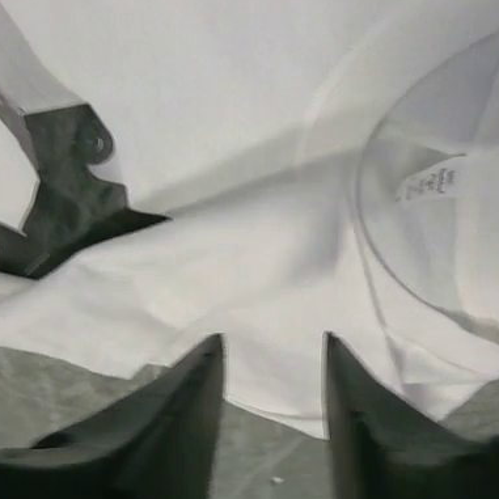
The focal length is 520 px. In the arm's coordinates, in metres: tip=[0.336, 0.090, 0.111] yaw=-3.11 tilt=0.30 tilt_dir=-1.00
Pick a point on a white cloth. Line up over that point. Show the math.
White cloth: pixel (270, 105)
Spot straight below the gripper: (316, 197)
Error right in the image: about -0.020 m
Error up in the image: about 0.040 m
Image right, in the arm's axes = (cos(yaw), sin(yaw)) = (cos(-3.11), sin(-3.11)) = (-1.000, -0.032)
Image up, in the arm's axes = (-sin(yaw), cos(yaw)) = (0.032, -1.000)
Move = error right * image right + error up * image up = -0.020 * (-1.000, -0.032) + 0.040 * (0.032, -1.000) = (0.021, -0.039) m
Target = tip + move = (0.336, 0.090) + (0.021, -0.039) = (0.357, 0.051) m
Length of the move = sqrt(0.021^2 + (-0.039)^2) = 0.044 m
Lined up before the move (within 0.02 m)? 0.044 >= 0.02, so no
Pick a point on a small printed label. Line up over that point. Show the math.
Small printed label: pixel (435, 181)
Spot straight below the gripper: (316, 197)
Error right in the image: about 0.050 m
Error up in the image: about 0.010 m
Image right, in the arm's axes = (cos(yaw), sin(yaw)) = (cos(-3.11), sin(-3.11)) = (-1.000, -0.032)
Image up, in the arm's axes = (-sin(yaw), cos(yaw)) = (0.032, -1.000)
Move = error right * image right + error up * image up = 0.050 * (-1.000, -0.032) + 0.010 * (0.032, -1.000) = (-0.050, -0.012) m
Target = tip + move = (0.336, 0.090) + (-0.050, -0.012) = (0.286, 0.078) m
Length of the move = sqrt((-0.050)^2 + (-0.012)^2) = 0.051 m
Lined up before the move (within 0.02 m)? 0.051 >= 0.02, so no
